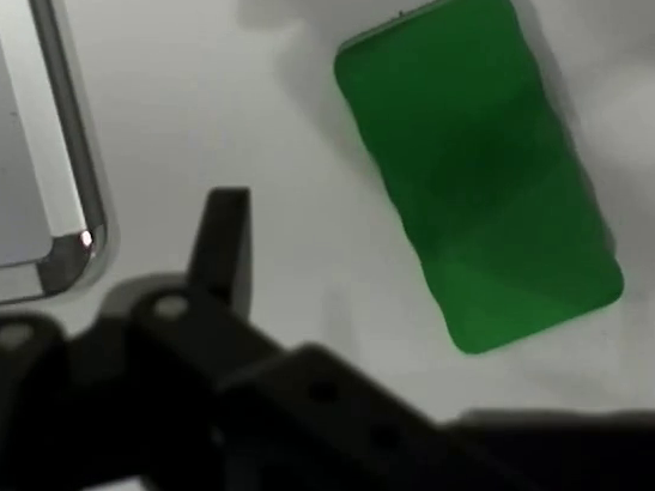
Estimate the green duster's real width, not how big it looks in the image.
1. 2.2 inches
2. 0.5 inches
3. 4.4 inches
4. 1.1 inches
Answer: 1. 2.2 inches
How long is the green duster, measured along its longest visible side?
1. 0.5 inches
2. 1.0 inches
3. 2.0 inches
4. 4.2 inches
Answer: 4. 4.2 inches
